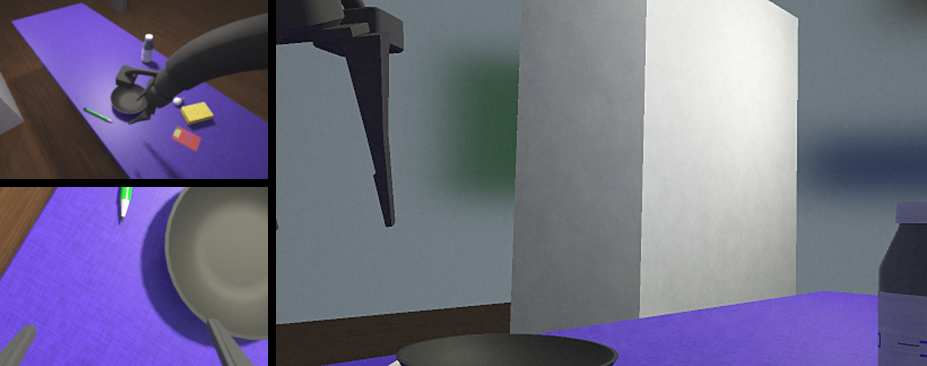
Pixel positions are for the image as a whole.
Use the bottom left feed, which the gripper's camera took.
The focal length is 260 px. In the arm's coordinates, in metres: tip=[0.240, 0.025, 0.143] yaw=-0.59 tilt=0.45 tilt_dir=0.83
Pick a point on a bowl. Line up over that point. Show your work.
Bowl: at (243, 246)
Spot straight below the gripper: (122, 304)
Offset right in the picture ≈ 0.111 m
Offset up in the picture ≈ 0.048 m
Picture right, in the arm's axes = (cos(yaw), sin(yaw)) = (cos(-0.59), sin(-0.59)) = (0.831, -0.556)
Picture up, in the arm's axes = (-sin(yaw), cos(yaw)) = (0.556, 0.831)
Move = offset right × picture right + offset up × picture up = 0.111 × (0.831, -0.556) + 0.048 × (0.556, 0.831) = (0.119, -0.022) m
Goal = tip + move = (0.240, 0.025) + (0.119, -0.022) = (0.359, 0.003) m
Length of the move = √(0.119² + (-0.022)²) = 0.121 m
Already lined up (within 0.02 m)? 0.121 ≥ 0.02, so no
